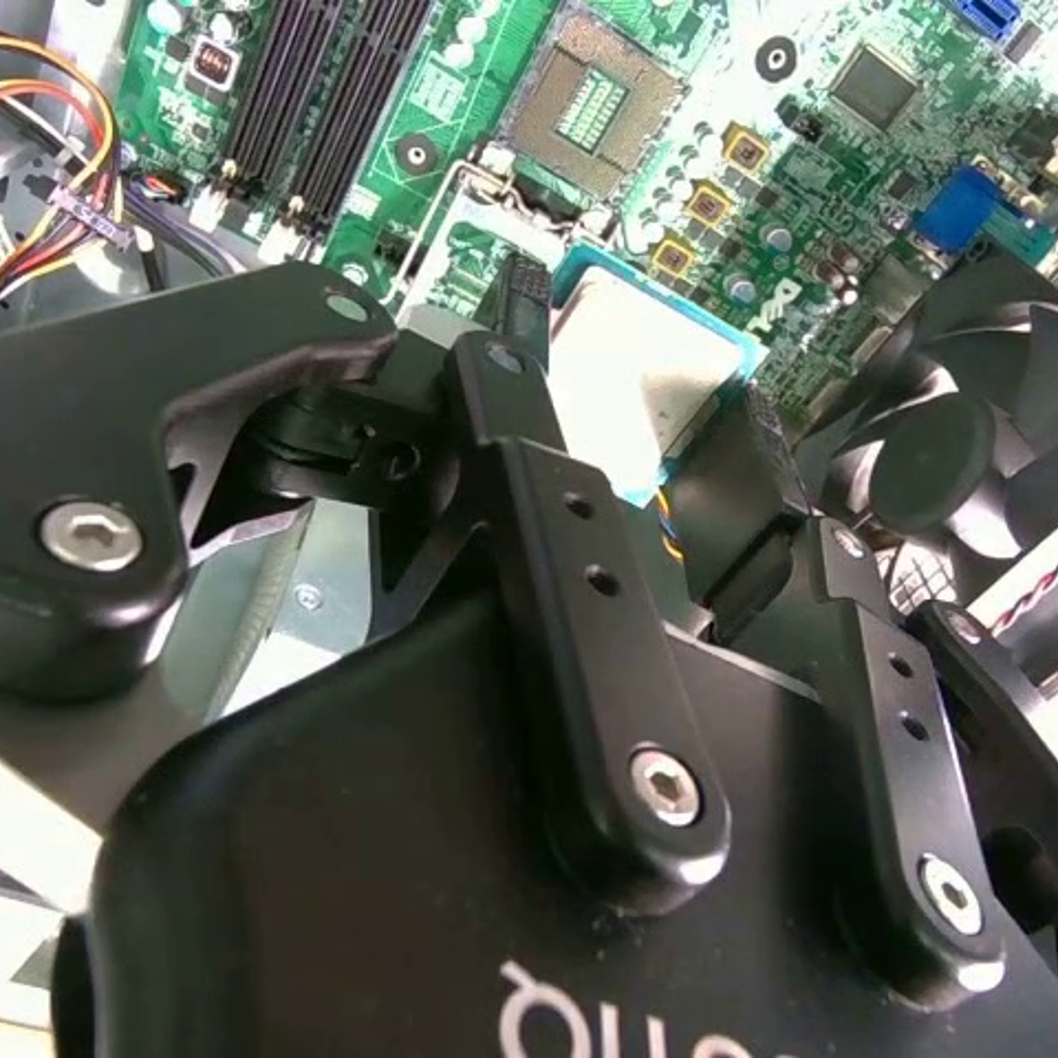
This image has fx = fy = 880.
Q1. Pulled directly away from the camera, would the cpu lead the way ahead of the socket?
A1. no

Q2. If they were matching objects, which would take up more pixels in this wrist-camera shot, the cpu or the socket?
A2. the cpu

Q3. When a scanner sweeps this picture from top to bottom, does it reach the cpu earlier than the socket?
A3. no

Q4. Suppose the picture is reflected across a vertical line. Would the black fan then sit to the left or right of the cpu?
A4. left

Q5. If the cpu were pushed straight away from the black fan, which way would it move from the camera's view, left or right?
A5. left

